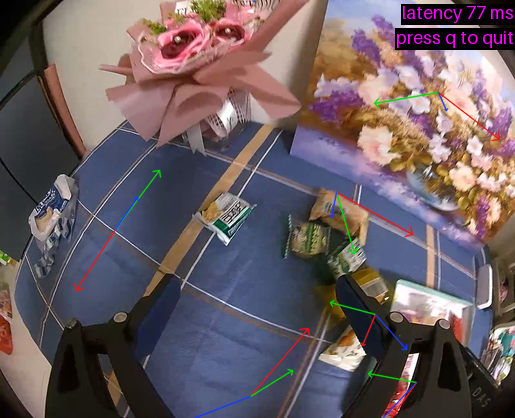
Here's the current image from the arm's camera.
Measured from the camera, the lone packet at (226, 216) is 27.0 centimetres away.
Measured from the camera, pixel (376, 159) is 30.2 centimetres away.
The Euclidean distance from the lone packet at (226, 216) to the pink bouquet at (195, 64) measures 20.4 centimetres.
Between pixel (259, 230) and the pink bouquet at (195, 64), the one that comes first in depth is the pink bouquet at (195, 64).
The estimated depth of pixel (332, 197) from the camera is 29.2 centimetres.
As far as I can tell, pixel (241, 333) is 22.0 centimetres from the camera.
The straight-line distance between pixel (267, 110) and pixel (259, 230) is 17.0 centimetres.
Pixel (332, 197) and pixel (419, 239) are 22.6 centimetres apart.
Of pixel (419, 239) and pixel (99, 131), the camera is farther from pixel (99, 131).
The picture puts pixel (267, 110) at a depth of 22.4 centimetres.
